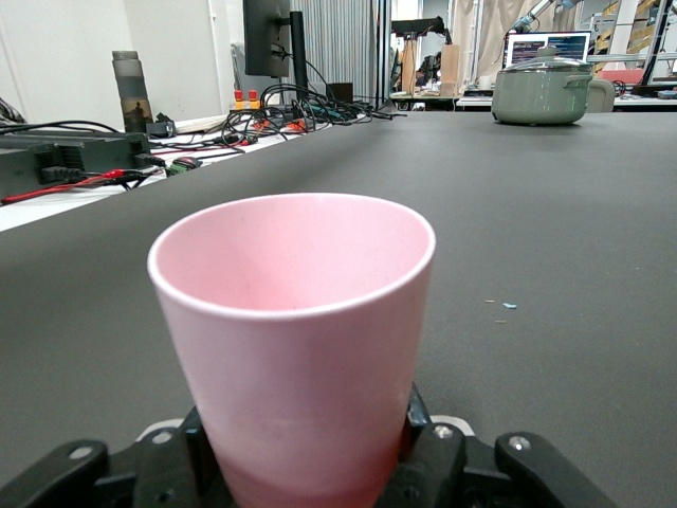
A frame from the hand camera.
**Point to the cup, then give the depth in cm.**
[302, 318], 7.9 cm

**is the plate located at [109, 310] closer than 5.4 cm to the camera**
I don't see the plate anywhere in the frame.

